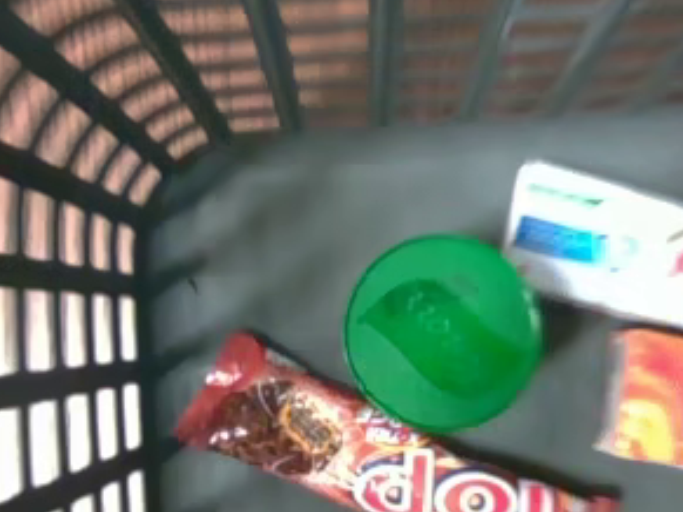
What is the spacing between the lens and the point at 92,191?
27.7 cm

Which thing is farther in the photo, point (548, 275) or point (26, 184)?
point (548, 275)

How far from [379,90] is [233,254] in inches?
3.88

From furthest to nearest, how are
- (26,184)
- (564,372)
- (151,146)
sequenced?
(564,372) → (151,146) → (26,184)

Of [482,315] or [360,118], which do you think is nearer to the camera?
[482,315]

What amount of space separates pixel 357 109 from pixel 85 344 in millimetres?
137

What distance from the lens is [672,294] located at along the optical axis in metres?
0.304

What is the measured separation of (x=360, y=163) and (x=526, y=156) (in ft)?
0.240

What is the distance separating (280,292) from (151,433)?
3.15 inches

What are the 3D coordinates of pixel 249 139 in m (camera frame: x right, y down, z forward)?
(-0.039, -0.050, 0.331)

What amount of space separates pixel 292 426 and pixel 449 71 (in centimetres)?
15.3

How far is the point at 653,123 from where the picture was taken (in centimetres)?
32.8

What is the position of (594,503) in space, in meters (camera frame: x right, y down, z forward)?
(0.105, 0.102, 0.307)

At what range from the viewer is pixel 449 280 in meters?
0.249

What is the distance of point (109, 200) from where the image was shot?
291 millimetres

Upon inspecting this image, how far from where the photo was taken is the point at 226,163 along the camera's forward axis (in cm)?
33.6

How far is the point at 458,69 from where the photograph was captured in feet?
0.894

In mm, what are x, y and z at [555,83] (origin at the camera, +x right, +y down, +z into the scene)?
(81, -65, 288)

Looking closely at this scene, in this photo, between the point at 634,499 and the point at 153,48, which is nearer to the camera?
the point at 153,48

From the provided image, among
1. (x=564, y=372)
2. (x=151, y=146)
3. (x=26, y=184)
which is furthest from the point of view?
(x=564, y=372)

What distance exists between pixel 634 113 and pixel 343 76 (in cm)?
13.3

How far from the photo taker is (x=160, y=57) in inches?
9.78

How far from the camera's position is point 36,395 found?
0.776ft
